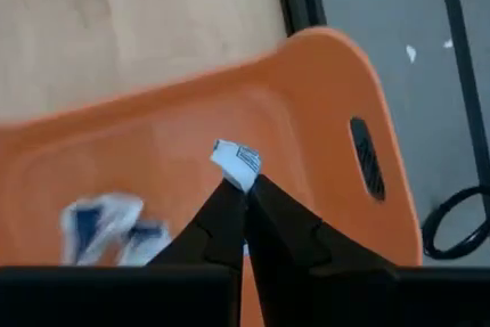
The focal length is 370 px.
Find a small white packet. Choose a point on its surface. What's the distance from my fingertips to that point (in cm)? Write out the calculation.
Where the fingertips would meet: pixel (241, 189), depth ≈ 10.9 cm
Small white packet: pixel (236, 161), depth ≈ 9.9 cm
Forward = object depth - fingertip depth = 9.9 - 10.9 = -1.0 cm
Right of the fingertips ≈ -0.2 cm
Down from the fingertips ≈ -0.9 cm
Distance = √(forward² + right² + down²) = √((-1.0)² + (-0.2)² + (-0.9)²) = 1.4 cm
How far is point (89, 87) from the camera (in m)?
0.217
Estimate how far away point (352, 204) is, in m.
0.211
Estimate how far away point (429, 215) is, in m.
1.131
